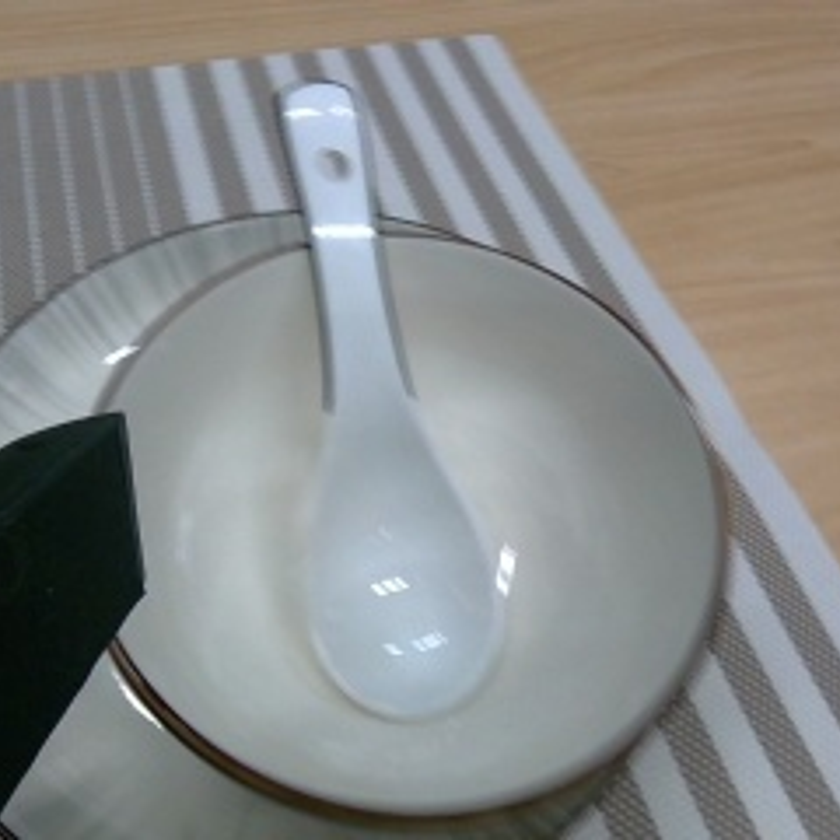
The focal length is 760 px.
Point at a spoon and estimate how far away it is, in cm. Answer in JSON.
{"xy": [404, 603], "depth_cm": 16.1}
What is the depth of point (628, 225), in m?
0.287
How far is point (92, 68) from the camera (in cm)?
30.7
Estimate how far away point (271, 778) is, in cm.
10.8
